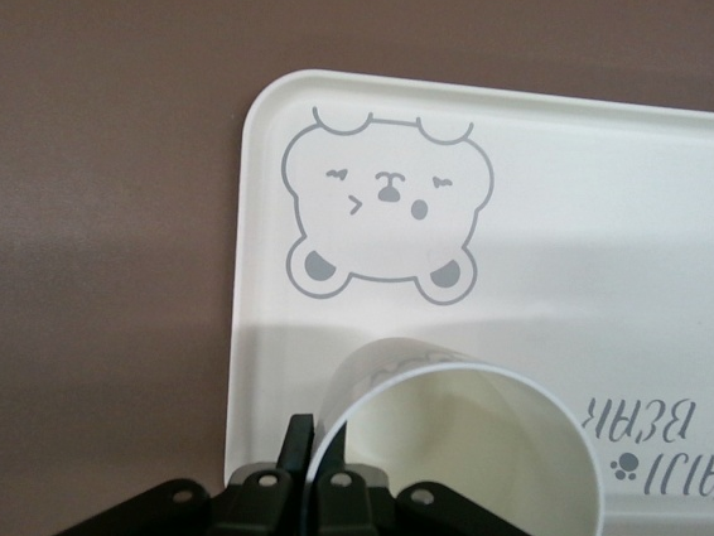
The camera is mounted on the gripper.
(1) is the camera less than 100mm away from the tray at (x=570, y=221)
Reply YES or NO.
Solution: NO
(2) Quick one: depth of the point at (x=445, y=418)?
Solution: 225mm
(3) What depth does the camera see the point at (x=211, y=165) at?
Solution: 229mm
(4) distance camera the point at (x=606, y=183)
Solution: 250mm
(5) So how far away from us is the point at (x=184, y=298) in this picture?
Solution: 230mm
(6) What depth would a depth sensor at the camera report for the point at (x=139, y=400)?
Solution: 229mm
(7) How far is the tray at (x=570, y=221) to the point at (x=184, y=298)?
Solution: 195mm
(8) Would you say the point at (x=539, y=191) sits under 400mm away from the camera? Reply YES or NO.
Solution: YES
